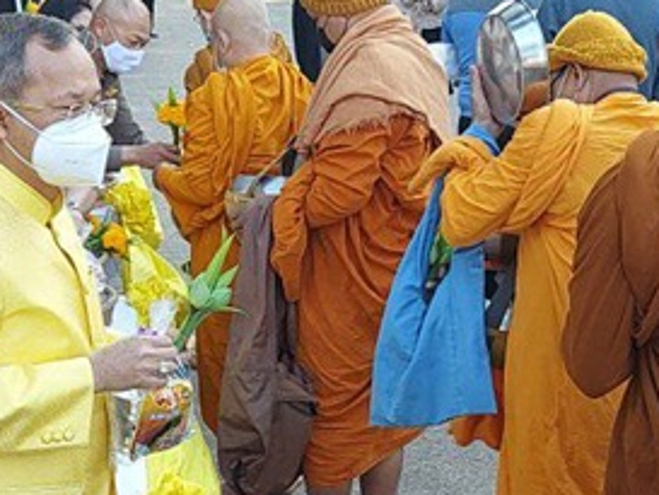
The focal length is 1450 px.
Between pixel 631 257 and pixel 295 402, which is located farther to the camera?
pixel 295 402

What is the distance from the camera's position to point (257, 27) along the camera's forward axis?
485 centimetres

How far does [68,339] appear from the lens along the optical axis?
7.78ft

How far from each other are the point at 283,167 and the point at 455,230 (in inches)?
63.6

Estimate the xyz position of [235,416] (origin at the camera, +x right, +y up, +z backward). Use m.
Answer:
(-0.29, -0.51, -4.36)

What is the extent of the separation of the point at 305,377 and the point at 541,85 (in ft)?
4.17

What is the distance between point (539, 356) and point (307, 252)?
46.3 inches

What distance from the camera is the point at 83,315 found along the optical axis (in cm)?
245

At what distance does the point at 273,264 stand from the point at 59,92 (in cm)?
194

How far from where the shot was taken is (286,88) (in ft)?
15.8

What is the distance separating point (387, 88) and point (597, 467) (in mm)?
1380

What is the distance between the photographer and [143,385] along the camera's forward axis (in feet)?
7.52

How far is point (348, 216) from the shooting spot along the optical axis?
4171 millimetres

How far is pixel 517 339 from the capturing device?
334cm

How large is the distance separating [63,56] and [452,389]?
5.11 feet

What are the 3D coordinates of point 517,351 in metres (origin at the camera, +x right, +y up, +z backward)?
(0.44, -0.24, -3.35)

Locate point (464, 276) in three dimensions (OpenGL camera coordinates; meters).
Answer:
(0.34, -0.07, -3.63)

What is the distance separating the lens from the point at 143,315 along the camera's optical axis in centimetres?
400

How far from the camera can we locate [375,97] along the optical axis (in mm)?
4102

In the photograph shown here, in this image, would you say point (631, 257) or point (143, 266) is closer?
point (631, 257)
